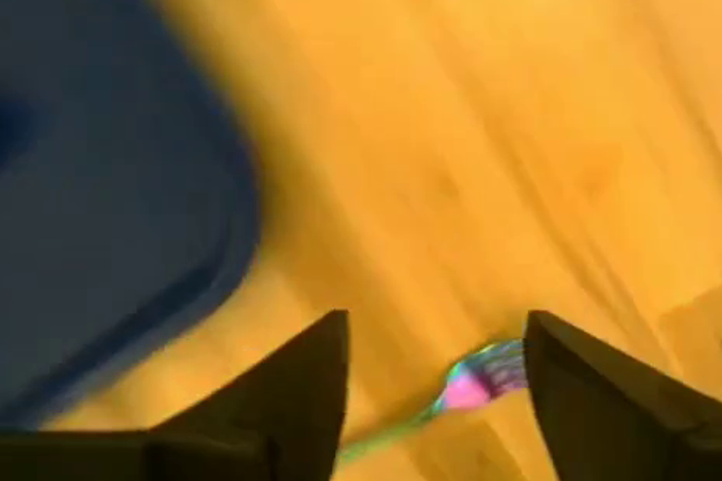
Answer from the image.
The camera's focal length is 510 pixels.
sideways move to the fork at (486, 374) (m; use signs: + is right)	+0.034
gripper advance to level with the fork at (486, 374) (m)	0.103
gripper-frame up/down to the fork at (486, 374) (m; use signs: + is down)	+0.081
